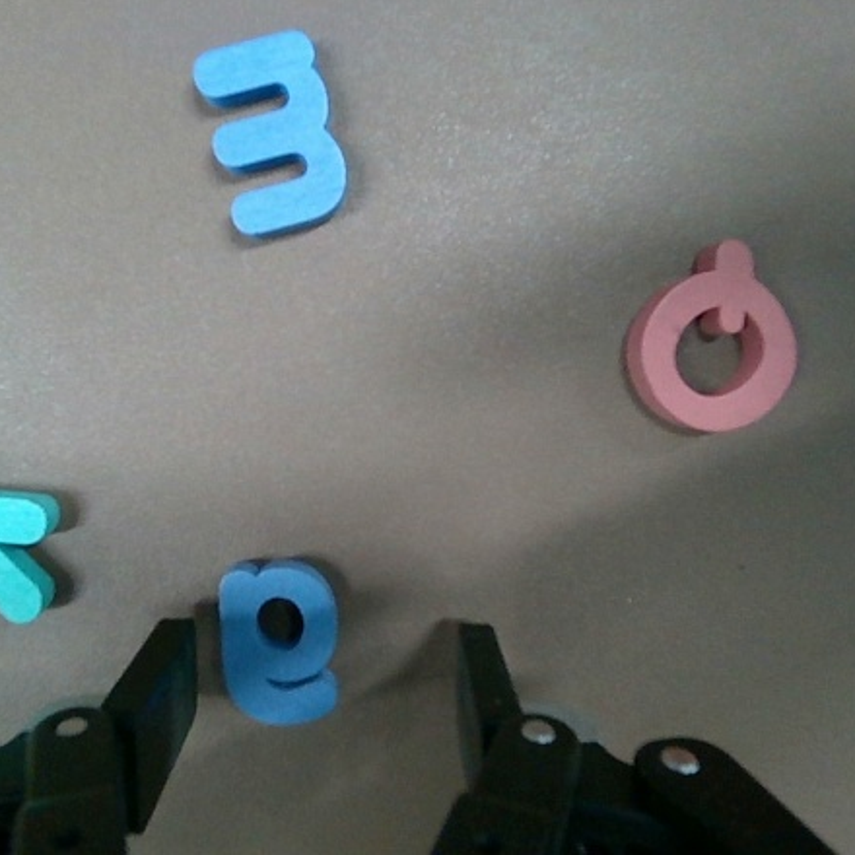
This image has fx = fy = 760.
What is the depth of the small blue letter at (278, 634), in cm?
16.0
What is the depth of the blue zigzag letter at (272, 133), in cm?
14.6
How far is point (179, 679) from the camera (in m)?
0.146
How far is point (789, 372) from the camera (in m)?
0.154
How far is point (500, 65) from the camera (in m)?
0.155
